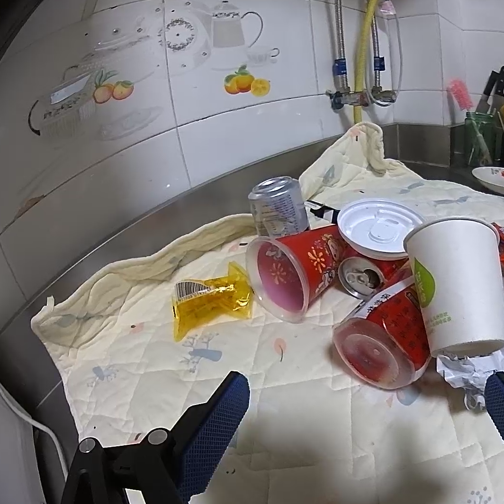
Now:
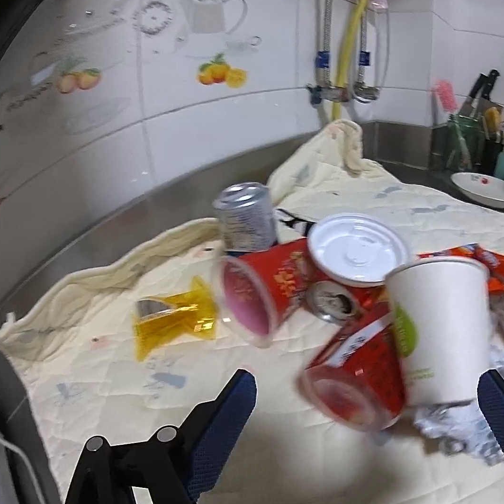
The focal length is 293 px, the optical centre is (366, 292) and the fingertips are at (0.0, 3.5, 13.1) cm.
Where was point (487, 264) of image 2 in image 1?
[503, 236]
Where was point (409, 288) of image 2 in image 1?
[426, 244]
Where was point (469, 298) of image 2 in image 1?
[481, 252]
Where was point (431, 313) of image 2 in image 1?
[446, 264]
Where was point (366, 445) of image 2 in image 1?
[394, 403]
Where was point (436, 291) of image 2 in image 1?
[450, 245]
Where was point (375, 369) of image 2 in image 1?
[399, 321]
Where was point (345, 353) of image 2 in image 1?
[371, 306]
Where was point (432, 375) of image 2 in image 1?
[449, 319]
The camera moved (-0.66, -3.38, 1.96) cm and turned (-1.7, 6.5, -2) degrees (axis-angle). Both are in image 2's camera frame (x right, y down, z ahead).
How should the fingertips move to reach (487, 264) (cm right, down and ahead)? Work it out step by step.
Same point in image 1: (503, 236)
Lens distortion: too large to triangulate
Estimated depth ≈ 28.7 cm
Right of the camera ≈ 12.6 cm
Down from the camera ≈ -2.9 cm
From the fingertips = (right, down, depth) - fingertips = (12.6, -2.9, 28.7) - (0.0, 3.5, 13.1) = (12.6, -6.4, 15.6) cm
Would the fingertips close on that exact spot? no
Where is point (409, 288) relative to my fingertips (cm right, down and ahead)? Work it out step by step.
Same point in image 1: (426, 244)
Lens distortion: small
With the camera's turn undone = (426, 244) rotated by (1.7, -6.5, 2) degrees = (394, 237)
Parallax in y = 237 - 288 = -51 px
Pixels from centre = 237 - 292 = -55 px
Depth = (focal length * move down - pixels from centre * move ahead) / parallax = (293 * (-3.38) - (-55) * 1.96) / (-51) = (-990.34 - (-107.8)) / (-51) = -882.54 / (-51) = 17.3 cm
Right of the camera = (x - centre x) * depth / focal length = (409 - 366) * 17.3 / 293 = 2.5 cm
Down from the camera = (y - centre y) * depth / focal length = (288 - 292) * 17.3 / 293 = -0.2 cm
From the fingertips = (right, down, depth) - fingertips = (2.5, -0.2, 17.3) - (0.0, 3.5, 13.1) = (2.5, -3.7, 4.2) cm
Would the fingertips close on that exact spot? no
